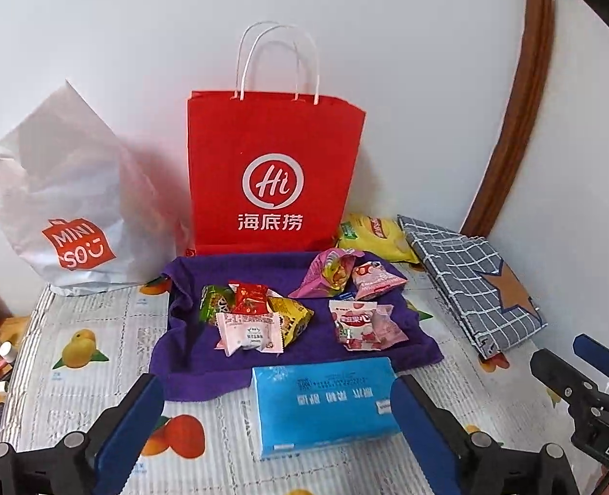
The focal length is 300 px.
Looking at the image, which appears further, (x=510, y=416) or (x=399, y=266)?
(x=399, y=266)

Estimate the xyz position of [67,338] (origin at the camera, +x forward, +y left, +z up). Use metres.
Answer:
(0.303, 0.328, -0.113)

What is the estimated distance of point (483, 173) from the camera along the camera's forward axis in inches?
26.28

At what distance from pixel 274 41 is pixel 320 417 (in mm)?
514

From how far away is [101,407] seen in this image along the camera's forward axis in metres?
0.244

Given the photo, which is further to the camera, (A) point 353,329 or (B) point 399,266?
(B) point 399,266

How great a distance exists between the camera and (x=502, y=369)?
0.384 m

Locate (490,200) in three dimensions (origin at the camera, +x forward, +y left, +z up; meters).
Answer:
(0.665, -0.484, 0.141)

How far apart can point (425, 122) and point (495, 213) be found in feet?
1.036

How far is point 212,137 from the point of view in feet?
1.126

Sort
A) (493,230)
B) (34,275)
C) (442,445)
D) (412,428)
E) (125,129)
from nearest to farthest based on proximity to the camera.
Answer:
1. (442,445)
2. (412,428)
3. (125,129)
4. (34,275)
5. (493,230)

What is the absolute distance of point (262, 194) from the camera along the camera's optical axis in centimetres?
41.1

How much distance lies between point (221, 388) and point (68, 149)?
0.316 meters

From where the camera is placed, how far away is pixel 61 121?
8.41 inches

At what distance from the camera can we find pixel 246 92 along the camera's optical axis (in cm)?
39.9

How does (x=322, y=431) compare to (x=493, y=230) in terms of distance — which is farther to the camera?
(x=493, y=230)

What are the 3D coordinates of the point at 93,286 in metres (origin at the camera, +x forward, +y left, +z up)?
(0.372, 0.323, -0.048)

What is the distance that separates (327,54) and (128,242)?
1.403 feet

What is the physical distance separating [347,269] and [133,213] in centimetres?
31.5

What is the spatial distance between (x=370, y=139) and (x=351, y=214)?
0.155 m

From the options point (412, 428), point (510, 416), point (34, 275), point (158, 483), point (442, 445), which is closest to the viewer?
point (442, 445)

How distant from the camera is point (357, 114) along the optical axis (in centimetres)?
36.4

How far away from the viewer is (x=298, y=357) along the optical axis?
355 millimetres
